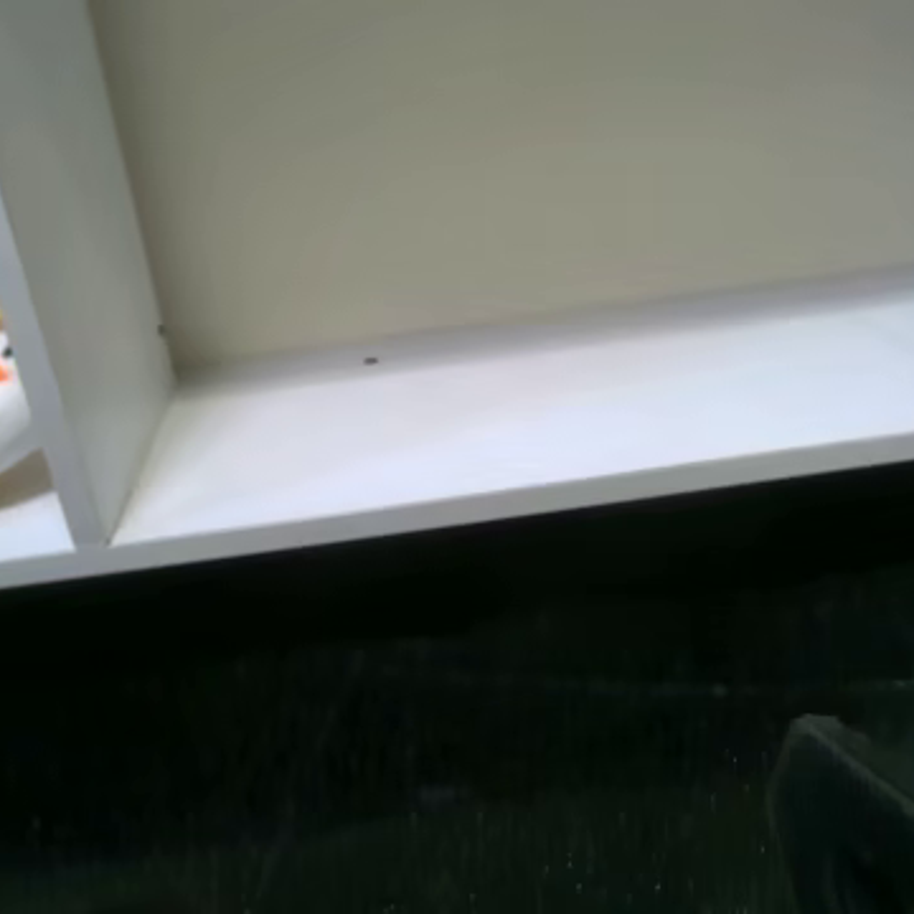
To grasp the white divider at pixel [8, 52], the jaws have to slide left.
To be level with the white divider at pixel [8, 52], the gripper must still advance 0.243m.
The vertical component of the white divider at pixel [8, 52]'s offset from the gripper axis, in the wrist image, is 0.064m up.
